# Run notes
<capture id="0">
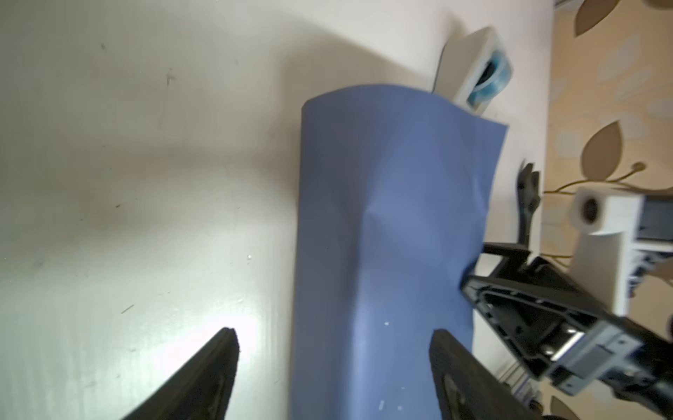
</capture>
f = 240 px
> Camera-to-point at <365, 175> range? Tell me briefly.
Somewhere near 12.8 centimeters.
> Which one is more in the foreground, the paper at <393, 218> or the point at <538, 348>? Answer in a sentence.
The paper at <393, 218> is the nearer one.
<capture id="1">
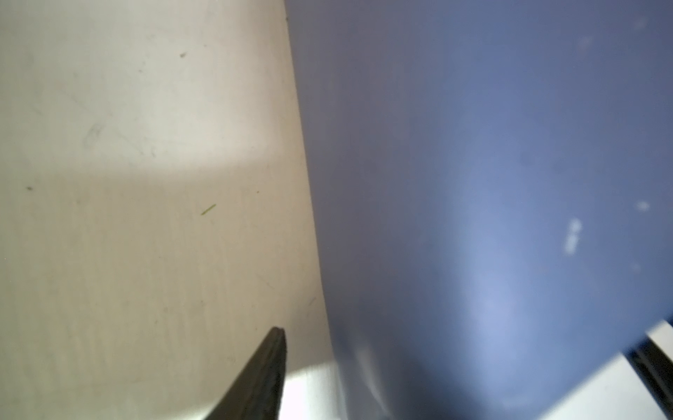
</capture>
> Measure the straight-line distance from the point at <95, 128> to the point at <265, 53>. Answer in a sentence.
The distance is about 6.4 centimeters.
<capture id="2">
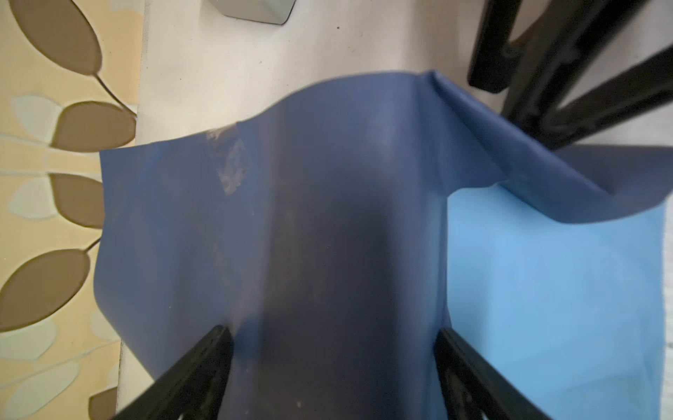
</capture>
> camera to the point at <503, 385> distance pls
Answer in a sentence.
The camera is 6.4 centimeters from the point at <503, 385>.
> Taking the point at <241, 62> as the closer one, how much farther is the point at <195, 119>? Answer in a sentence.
The point at <195, 119> is 4.9 centimeters farther back.
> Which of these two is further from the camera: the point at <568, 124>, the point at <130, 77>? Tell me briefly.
The point at <130, 77>, I'd say.
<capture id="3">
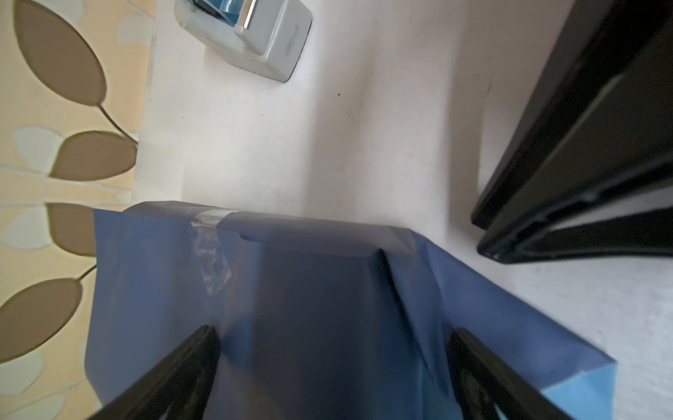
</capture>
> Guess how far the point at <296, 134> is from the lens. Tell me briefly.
About 18.6 centimeters.
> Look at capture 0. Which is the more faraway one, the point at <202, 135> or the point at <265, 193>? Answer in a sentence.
The point at <265, 193> is farther.
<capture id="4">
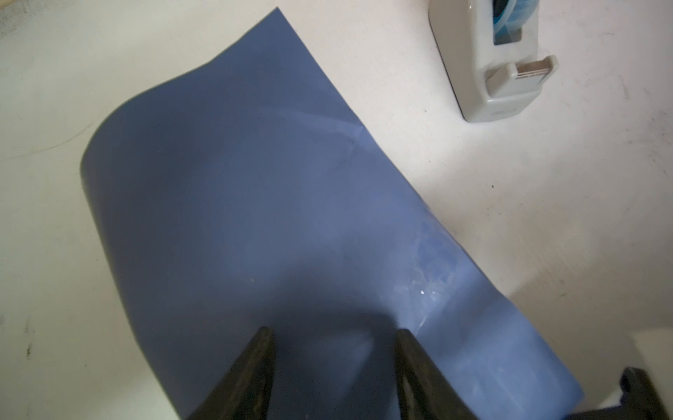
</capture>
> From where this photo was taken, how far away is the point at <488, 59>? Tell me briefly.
Estimated at 16.7 centimeters.
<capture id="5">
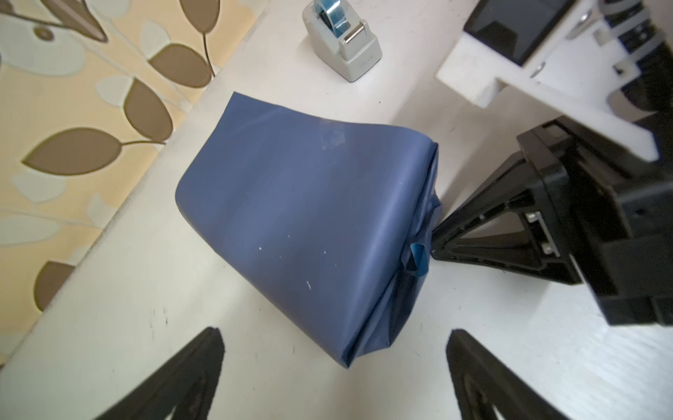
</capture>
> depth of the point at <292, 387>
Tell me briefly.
Maybe 20.5 centimeters.
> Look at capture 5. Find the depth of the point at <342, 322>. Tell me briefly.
13.2 centimeters from the camera.
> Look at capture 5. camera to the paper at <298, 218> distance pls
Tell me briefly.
16.8 centimeters, roughly.
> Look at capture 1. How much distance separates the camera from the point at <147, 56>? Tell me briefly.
Around 8.2 centimeters.
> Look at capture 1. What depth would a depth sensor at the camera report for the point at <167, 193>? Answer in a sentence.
It's about 8.6 centimeters away.
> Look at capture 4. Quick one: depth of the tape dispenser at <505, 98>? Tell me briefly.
Looks like 17.0 centimeters.
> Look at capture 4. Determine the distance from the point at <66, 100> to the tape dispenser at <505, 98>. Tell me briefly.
Straight line: 35.9 centimeters.
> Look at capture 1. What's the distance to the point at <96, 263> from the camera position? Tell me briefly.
Looks like 8.1 centimeters.
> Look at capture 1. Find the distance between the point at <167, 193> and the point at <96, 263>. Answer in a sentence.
My estimate is 3.1 centimeters.
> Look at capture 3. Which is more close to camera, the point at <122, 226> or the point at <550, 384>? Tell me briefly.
the point at <550, 384>
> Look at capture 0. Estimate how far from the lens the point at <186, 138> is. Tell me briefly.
Close to 14.1 centimeters.
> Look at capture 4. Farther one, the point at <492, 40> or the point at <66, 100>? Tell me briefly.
Probably the point at <66, 100>.
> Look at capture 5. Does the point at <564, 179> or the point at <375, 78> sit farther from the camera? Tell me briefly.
The point at <375, 78>, by depth.
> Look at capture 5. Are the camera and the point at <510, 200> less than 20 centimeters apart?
Yep.
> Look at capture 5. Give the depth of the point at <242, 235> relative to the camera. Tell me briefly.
Looks like 18.3 centimeters.
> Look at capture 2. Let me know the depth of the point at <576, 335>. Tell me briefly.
9.2 centimeters or so.
